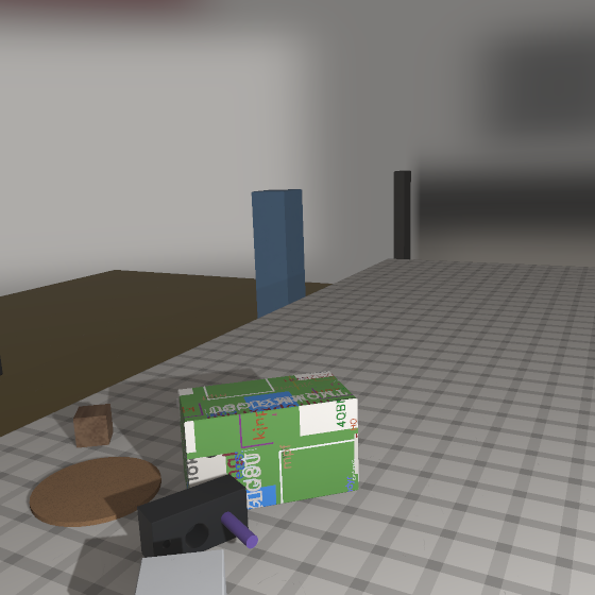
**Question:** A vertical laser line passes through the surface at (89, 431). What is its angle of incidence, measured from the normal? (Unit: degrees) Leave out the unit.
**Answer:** 90

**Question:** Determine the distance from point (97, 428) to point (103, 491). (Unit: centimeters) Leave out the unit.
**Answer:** 9.9

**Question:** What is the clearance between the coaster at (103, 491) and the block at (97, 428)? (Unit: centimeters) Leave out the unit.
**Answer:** 3.5

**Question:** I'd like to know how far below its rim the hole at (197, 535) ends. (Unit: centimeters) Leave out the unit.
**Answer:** 1.9

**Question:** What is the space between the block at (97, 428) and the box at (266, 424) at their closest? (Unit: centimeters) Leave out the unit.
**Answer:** 10.7

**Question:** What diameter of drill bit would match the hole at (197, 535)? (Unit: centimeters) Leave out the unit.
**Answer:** 1.8

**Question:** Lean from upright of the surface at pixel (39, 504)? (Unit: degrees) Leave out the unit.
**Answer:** 90

